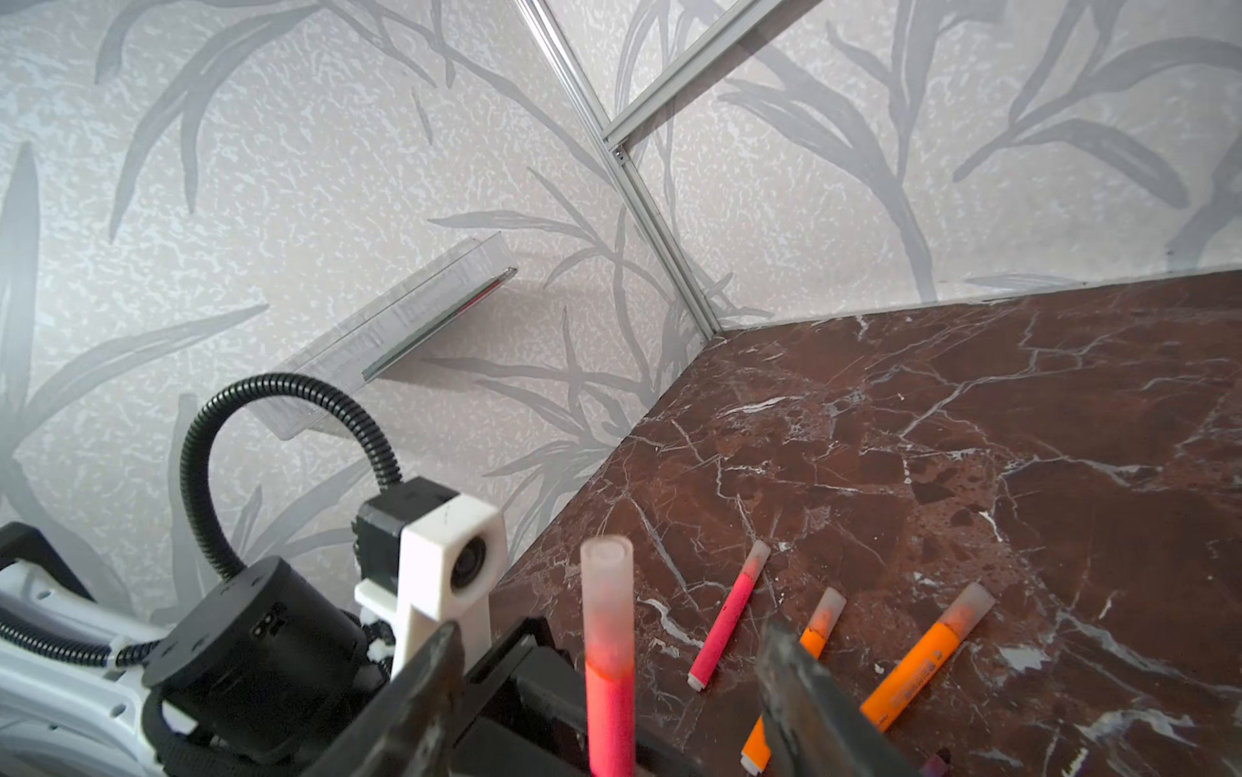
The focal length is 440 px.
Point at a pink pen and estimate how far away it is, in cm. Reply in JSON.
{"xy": [722, 629], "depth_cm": 37.3}
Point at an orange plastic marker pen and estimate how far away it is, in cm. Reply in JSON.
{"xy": [929, 654], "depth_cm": 27.5}
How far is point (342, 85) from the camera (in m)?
0.598
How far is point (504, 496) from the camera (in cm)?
73.2
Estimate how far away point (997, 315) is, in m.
0.469
